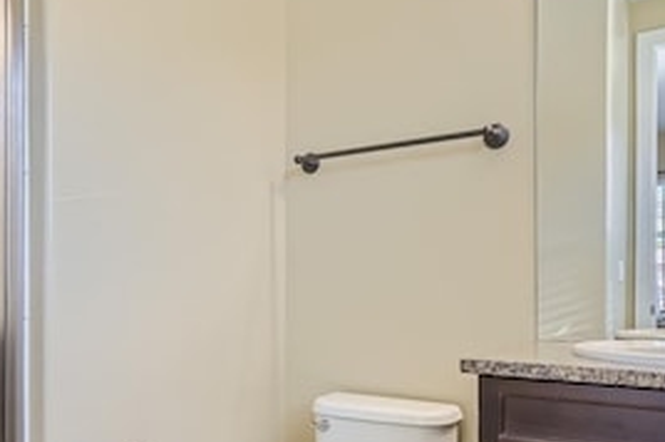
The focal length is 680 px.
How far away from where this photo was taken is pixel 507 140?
74.2 inches

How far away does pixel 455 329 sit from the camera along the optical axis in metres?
1.92

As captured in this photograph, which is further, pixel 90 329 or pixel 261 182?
pixel 261 182

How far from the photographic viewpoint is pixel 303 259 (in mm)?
2190

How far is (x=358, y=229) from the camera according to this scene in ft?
6.90

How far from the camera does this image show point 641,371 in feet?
3.82

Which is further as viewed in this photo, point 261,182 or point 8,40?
point 261,182

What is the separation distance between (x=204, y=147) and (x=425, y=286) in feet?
2.46

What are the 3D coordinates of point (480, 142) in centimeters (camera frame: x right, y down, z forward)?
(39, -20, 193)

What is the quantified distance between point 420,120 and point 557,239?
515mm

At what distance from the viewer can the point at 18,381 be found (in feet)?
4.79

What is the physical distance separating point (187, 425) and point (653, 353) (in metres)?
1.16

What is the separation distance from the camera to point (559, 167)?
183 cm

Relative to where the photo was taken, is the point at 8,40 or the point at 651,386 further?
the point at 8,40

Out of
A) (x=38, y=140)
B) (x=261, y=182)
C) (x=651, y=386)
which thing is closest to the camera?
(x=651, y=386)

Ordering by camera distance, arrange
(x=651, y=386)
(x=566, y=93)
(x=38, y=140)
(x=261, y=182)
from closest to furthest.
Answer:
(x=651, y=386) < (x=38, y=140) < (x=566, y=93) < (x=261, y=182)

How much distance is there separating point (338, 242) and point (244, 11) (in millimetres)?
769

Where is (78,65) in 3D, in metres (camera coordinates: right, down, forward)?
(-0.61, -0.36, 1.60)

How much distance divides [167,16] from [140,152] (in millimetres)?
397

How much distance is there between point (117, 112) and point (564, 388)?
121cm

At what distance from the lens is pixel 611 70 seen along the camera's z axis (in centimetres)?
183

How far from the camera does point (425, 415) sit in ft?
5.73

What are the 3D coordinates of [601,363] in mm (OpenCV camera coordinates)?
(480, 265, 1267)
